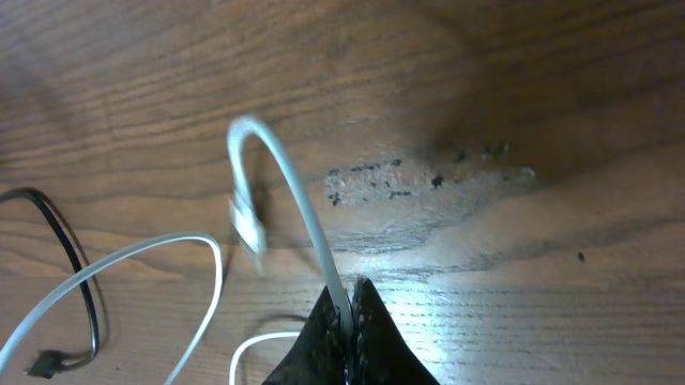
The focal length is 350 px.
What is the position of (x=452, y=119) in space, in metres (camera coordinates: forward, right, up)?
(0.130, 0.042, 0.027)

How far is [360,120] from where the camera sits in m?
0.14

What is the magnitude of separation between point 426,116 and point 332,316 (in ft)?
0.28

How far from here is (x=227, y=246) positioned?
18.2cm

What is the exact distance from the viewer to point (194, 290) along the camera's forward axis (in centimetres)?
19.8

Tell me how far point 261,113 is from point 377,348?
0.12 m

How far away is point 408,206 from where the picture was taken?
0.14 meters

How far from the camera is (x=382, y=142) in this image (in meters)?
0.14

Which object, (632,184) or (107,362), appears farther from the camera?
(107,362)

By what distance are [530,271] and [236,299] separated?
14.3 cm

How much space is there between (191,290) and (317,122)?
12.5 cm

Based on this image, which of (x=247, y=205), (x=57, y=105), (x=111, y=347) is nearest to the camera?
(x=247, y=205)

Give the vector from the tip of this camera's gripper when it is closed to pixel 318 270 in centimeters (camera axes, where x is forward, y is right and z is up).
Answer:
(6.9, -1.0, -0.3)

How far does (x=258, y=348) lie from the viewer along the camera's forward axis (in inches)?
7.44

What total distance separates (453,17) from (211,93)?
0.11 meters

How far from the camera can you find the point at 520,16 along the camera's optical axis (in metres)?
0.12

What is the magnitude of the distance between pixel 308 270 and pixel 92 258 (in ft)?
0.53

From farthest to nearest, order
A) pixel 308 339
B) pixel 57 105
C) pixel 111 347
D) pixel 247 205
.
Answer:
pixel 111 347
pixel 57 105
pixel 247 205
pixel 308 339

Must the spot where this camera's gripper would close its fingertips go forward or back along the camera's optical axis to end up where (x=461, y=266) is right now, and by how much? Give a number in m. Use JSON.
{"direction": "forward", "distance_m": 0.045}

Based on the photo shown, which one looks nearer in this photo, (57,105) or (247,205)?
(247,205)

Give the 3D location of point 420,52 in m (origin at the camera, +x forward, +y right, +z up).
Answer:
(0.129, 0.030, 0.051)

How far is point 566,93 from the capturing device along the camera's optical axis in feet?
0.38

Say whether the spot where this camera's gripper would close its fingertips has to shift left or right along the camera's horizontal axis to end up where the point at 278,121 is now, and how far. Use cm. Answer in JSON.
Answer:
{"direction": "left", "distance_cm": 2.7}

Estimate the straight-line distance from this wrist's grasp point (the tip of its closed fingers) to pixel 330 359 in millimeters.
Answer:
33

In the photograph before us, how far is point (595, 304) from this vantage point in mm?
124

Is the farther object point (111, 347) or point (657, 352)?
point (111, 347)

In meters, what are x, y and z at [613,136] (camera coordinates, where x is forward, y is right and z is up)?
(0.112, 0.090, 0.018)
